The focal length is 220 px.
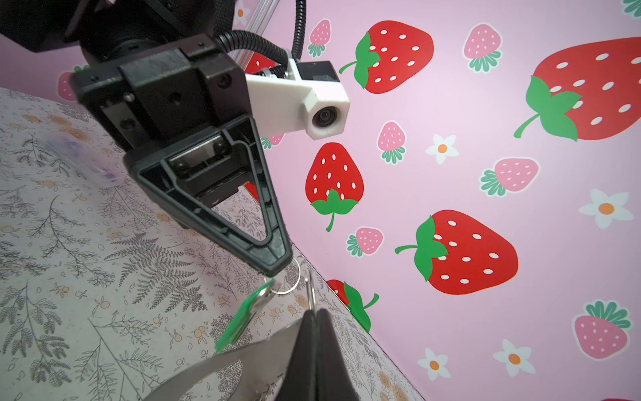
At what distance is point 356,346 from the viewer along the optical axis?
470mm

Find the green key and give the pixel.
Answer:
(242, 318)

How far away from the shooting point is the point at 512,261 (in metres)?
0.45

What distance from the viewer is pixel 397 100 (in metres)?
0.55

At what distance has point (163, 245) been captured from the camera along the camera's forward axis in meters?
0.37

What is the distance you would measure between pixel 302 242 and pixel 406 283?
0.943 ft

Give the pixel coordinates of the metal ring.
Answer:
(292, 278)

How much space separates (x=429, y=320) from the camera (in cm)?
50.5

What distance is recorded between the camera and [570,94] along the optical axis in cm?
41.7

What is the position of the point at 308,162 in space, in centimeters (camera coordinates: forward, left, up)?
(65.3, 2.4, 8.8)

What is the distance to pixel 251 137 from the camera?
0.13 m

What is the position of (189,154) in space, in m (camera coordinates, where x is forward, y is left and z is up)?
(0.116, 0.065, 0.020)

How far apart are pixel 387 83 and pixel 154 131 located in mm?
571

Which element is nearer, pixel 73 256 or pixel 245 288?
pixel 73 256

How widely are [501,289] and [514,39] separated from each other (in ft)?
1.57

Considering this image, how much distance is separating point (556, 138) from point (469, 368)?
1.516ft

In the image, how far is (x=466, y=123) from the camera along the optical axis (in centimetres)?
48.8

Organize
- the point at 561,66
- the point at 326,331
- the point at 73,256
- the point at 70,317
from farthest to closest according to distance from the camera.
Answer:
the point at 561,66, the point at 73,256, the point at 70,317, the point at 326,331

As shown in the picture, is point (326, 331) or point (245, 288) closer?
point (326, 331)
